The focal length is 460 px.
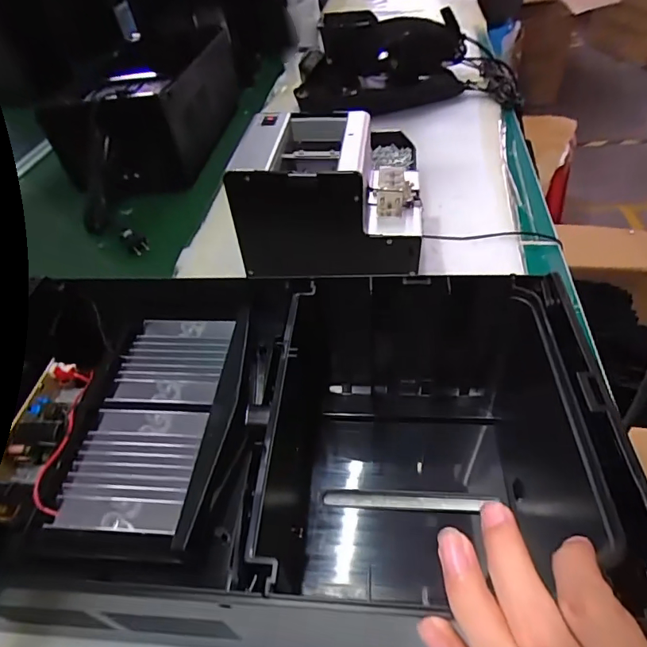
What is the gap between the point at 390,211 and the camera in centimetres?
45.7

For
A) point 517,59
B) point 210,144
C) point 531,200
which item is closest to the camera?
point 531,200

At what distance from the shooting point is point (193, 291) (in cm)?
31.7

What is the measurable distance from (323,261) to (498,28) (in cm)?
206.3

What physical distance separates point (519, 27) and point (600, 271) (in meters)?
1.708

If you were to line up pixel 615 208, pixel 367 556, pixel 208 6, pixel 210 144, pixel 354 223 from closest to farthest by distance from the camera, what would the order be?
1. pixel 367 556
2. pixel 354 223
3. pixel 210 144
4. pixel 208 6
5. pixel 615 208

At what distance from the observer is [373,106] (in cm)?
76.6

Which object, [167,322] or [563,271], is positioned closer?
[167,322]

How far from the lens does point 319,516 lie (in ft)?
1.059

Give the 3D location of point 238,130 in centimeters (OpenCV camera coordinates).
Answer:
(-15.9, -36.1, 86.3)

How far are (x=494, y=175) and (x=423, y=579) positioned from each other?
1.789 ft

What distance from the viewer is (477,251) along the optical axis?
53.0 cm

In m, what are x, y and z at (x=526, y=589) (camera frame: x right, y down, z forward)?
(0.071, 0.093, 0.160)

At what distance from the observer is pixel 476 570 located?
16.8cm

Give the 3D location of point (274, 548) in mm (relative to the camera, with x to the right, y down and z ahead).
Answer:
(-33, 150, 307)

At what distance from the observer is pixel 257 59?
108.4 centimetres

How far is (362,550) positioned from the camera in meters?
0.304

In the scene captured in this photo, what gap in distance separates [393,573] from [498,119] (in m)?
0.722

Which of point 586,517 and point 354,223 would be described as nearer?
point 586,517

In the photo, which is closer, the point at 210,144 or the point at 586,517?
the point at 586,517

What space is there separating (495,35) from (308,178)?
205.8 cm

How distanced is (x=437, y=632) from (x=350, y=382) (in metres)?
0.227

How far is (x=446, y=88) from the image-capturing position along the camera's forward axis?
0.800 meters
